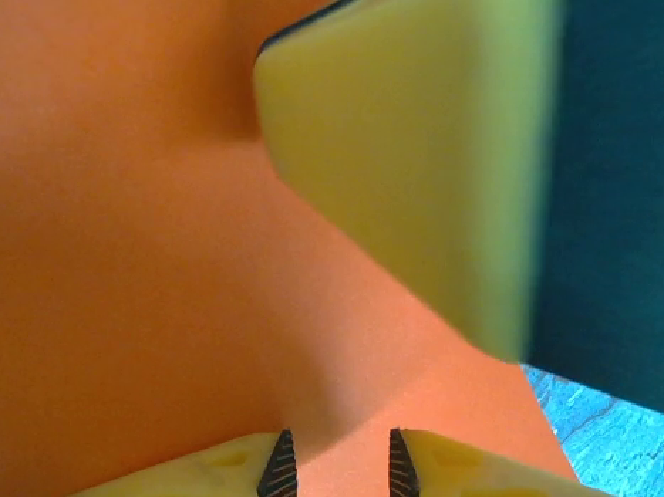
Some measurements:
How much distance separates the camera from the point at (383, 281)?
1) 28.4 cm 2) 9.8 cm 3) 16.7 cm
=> 2)
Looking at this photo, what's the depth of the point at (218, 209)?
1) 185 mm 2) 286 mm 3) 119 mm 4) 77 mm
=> 4)
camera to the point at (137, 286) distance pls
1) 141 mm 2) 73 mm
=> 2)
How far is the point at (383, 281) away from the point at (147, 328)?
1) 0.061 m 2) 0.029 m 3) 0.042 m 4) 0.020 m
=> 3)
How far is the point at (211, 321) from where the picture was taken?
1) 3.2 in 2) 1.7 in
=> 1)
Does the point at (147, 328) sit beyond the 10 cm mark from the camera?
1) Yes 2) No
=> 2)
